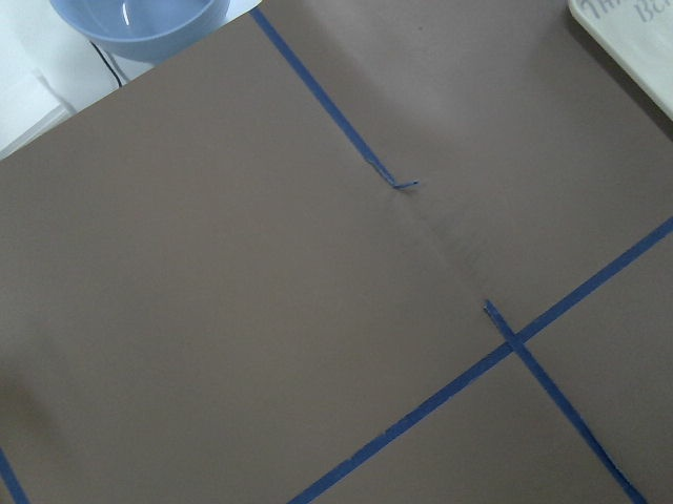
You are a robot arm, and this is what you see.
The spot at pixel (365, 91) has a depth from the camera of 45.8 centimeters.
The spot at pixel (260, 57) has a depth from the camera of 46.8 centimeters.
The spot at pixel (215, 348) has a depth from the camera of 40.8 centimeters.
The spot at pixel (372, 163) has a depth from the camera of 44.2 centimeters.
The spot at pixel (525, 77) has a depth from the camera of 45.7 centimeters.
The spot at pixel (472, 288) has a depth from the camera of 41.6 centimeters.
